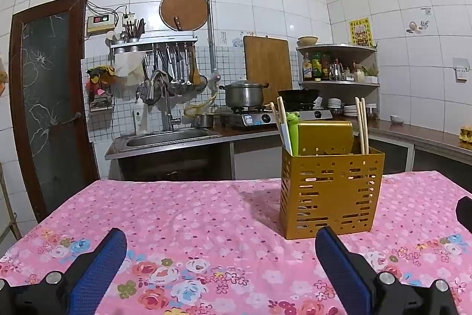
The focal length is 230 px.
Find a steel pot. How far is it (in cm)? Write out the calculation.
Location: (243, 93)
Edge pixels: (243, 79), (244, 107)
Span in pixels = √((244 − 243)² + (107 − 79)²) = 28 px
Actual span ≈ 17.3 cm
Distance from the camera = focal length × actual span / span in pixels = 230 × 17.3 / 28 = 142.1 cm
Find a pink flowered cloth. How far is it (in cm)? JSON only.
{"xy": [216, 314], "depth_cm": 20.6}
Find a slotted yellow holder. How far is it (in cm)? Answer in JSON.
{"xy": [334, 191], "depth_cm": 29.5}
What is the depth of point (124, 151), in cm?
100.6
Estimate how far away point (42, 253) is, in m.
0.276
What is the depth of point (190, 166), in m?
1.196
